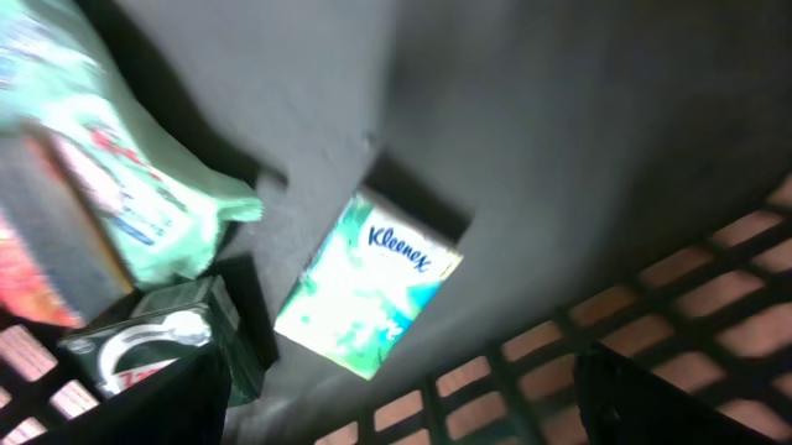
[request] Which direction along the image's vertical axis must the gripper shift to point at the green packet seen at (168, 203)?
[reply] up
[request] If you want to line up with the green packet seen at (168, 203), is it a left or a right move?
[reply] left
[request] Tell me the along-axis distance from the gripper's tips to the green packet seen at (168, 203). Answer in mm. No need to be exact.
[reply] 72 mm
